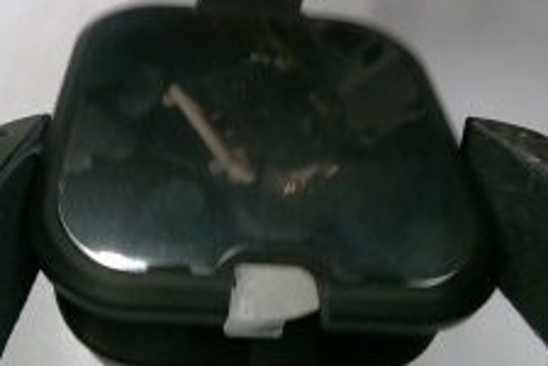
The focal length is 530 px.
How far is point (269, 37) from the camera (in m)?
0.101
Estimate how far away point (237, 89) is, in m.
0.094
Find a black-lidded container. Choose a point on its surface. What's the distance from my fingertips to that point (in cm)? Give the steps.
Where the fingertips would meet: at (249, 148), depth ≈ 11.2 cm
Black-lidded container: at (261, 230), depth ≈ 8.0 cm
Forward = object depth - fingertip depth = 8.0 - 11.2 = -3.2 cm
Right of the fingertips ≈ -0.1 cm
Down from the fingertips ≈ 1.2 cm
Straight-line distance = √(forward² + right² + down²) = √((-3.2)² + (-0.1)² + 1.2²) = 3.4 cm
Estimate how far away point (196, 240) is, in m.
0.079
